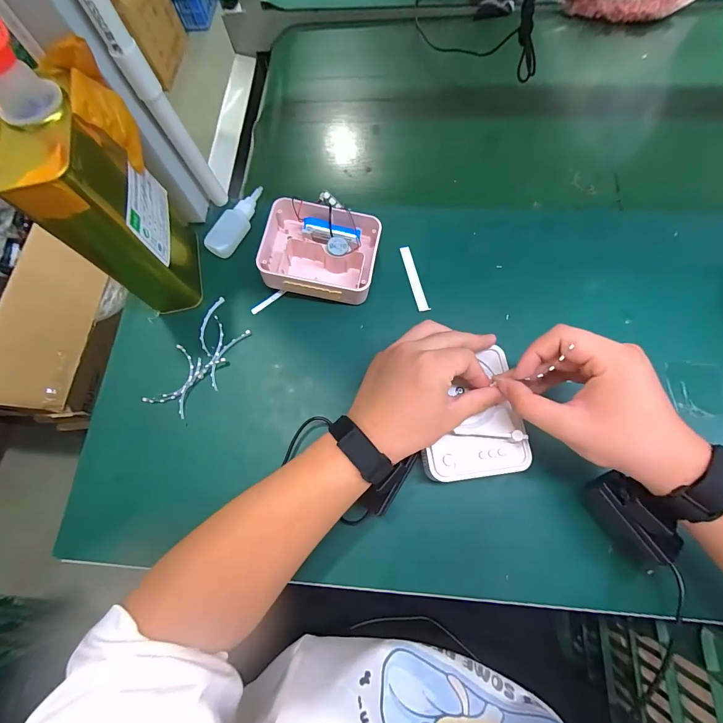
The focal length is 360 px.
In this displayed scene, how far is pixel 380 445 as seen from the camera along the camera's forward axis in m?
0.29

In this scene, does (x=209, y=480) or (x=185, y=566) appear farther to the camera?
(x=209, y=480)

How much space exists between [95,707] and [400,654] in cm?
24.8

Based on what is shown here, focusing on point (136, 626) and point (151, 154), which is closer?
point (136, 626)

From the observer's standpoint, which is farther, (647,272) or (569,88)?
(569,88)

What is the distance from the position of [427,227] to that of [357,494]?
0.34 metres

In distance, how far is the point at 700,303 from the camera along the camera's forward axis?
39.2 cm

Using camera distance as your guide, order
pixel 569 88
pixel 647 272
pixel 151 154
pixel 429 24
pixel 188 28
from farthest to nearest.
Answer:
pixel 188 28 → pixel 569 88 → pixel 429 24 → pixel 647 272 → pixel 151 154

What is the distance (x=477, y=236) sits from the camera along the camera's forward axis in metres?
0.45

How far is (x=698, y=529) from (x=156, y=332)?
55.4 cm

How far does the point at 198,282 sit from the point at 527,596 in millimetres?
495

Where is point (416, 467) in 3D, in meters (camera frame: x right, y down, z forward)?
(0.057, 0.110, 0.368)

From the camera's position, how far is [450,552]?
358 millimetres

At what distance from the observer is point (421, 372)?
0.28m

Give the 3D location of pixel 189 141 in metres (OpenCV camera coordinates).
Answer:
(-0.184, -0.235, 0.380)

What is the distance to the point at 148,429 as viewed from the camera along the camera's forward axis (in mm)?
390

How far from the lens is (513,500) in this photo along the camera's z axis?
36.6 centimetres

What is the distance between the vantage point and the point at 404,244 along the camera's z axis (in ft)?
1.46

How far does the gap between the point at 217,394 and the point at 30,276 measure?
2.768 feet

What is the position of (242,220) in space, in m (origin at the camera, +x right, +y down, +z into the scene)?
(-0.151, -0.179, 0.452)

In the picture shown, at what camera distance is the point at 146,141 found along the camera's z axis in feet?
1.15

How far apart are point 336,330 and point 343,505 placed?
0.20 metres

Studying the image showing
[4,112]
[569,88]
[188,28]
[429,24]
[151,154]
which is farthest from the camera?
[188,28]
